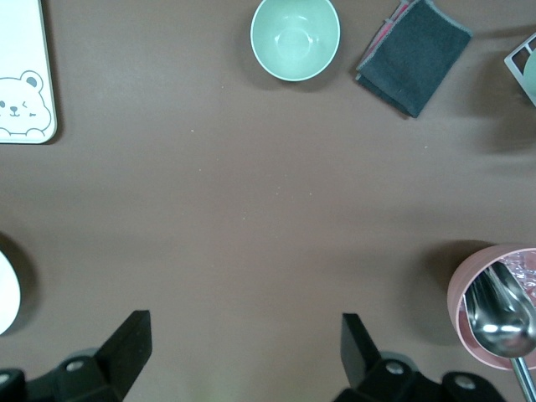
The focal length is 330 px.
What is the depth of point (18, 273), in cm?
58.2
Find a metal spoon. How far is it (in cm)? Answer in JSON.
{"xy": [501, 313], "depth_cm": 49.5}
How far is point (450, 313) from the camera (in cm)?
49.5
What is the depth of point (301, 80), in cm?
49.6
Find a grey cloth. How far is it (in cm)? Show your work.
Position in the image: (412, 59)
Opposite edges: (385, 35), (444, 76)
Span in pixels = sqrt((444 - 385)^2 + (76 - 35)^2) = 72 px
True span ≈ 10.8 cm
Distance from the camera = focal length * true span / span in pixels = 330 * 10.8 / 72 = 49.5 cm
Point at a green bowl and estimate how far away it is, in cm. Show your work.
Position in the image: (295, 33)
Opposite edges: (251, 40), (338, 40)
Span in pixels = 338 - 251 = 87 px
True span ≈ 12.3 cm
Distance from the camera = focal length * true span / span in pixels = 330 * 12.3 / 87 = 46.7 cm
